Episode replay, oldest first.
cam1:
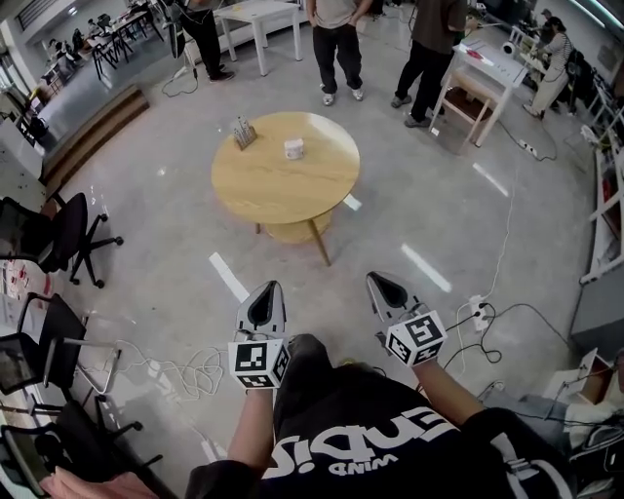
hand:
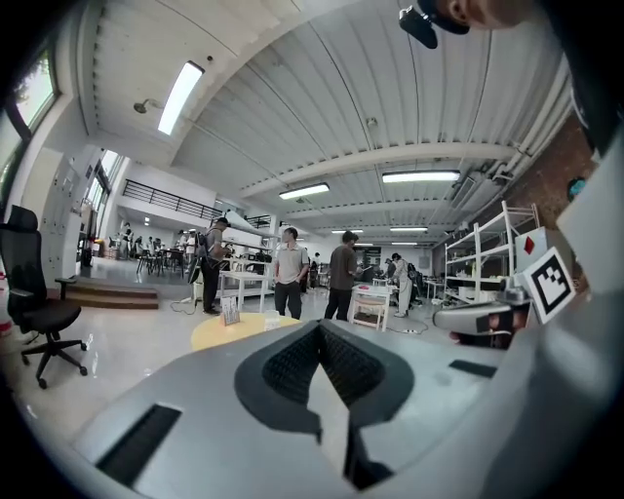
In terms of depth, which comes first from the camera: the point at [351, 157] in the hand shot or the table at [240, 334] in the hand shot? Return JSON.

{"value": "table at [240, 334] in the hand shot"}

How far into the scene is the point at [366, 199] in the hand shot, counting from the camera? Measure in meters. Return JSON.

{"value_m": 3.60}

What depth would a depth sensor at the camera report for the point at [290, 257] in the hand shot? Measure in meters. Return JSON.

{"value_m": 1.95}

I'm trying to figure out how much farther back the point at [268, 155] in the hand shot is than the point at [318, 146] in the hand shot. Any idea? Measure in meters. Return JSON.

{"value_m": 0.31}

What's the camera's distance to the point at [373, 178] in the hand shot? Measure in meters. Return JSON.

{"value_m": 2.70}

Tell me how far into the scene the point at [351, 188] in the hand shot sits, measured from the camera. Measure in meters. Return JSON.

{"value_m": 3.20}

